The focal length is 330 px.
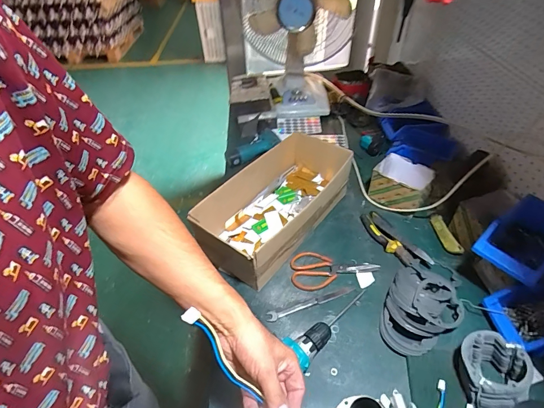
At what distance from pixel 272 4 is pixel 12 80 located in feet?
3.226

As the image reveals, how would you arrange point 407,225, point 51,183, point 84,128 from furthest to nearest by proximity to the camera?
1. point 407,225
2. point 84,128
3. point 51,183

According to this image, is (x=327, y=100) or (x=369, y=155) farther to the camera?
(x=327, y=100)

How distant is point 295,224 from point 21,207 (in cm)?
54.5

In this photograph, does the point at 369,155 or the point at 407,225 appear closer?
the point at 407,225

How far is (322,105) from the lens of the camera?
1.266 metres

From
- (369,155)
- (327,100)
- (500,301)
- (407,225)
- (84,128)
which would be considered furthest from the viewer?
(327,100)

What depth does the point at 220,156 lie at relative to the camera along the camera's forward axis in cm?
214.6

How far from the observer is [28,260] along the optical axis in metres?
0.235

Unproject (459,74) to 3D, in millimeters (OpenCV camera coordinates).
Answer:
(592, -411, 1045)

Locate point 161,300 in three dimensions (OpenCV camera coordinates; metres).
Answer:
(-0.491, 0.429, 1.466)

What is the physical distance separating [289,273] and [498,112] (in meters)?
0.711

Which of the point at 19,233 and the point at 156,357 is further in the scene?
the point at 156,357

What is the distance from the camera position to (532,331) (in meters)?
0.640

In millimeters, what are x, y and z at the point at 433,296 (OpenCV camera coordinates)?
(327, 187, 672)

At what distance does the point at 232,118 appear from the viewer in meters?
1.217

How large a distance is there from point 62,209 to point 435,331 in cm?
65.6

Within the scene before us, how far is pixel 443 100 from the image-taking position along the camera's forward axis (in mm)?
1119

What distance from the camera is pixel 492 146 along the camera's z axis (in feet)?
2.959

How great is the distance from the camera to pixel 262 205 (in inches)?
36.23

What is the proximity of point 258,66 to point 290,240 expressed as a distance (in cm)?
216.2

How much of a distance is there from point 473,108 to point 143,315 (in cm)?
146.4

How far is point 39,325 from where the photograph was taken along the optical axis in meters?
0.249
